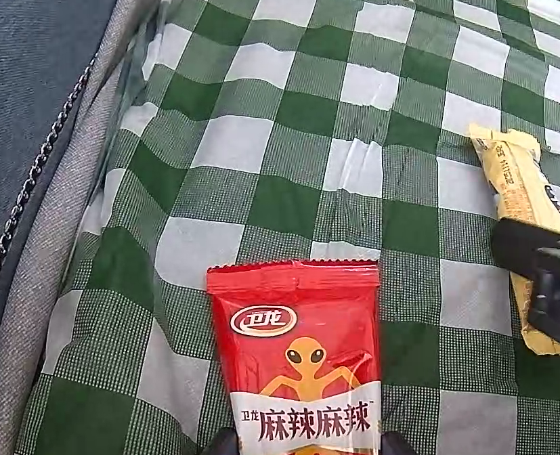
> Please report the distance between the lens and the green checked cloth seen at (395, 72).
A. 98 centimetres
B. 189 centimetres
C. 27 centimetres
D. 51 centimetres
C.
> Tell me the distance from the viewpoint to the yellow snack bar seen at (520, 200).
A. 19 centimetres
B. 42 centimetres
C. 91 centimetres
A.
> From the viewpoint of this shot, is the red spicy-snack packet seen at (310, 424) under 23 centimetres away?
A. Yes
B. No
A.
